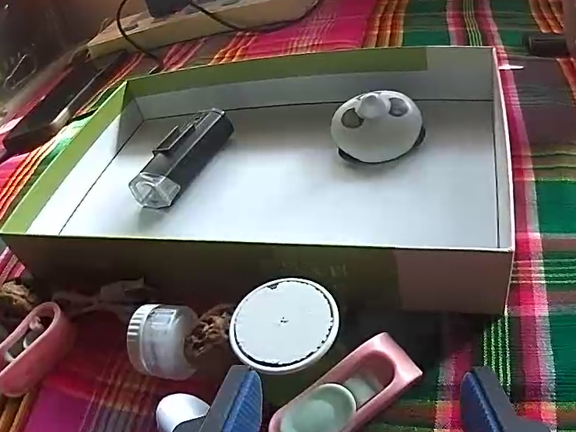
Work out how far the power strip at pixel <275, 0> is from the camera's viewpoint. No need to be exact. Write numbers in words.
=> Thirty-nine centimetres.
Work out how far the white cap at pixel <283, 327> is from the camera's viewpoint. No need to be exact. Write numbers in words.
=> Fourteen centimetres.
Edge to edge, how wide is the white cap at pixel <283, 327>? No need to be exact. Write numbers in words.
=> Three centimetres.
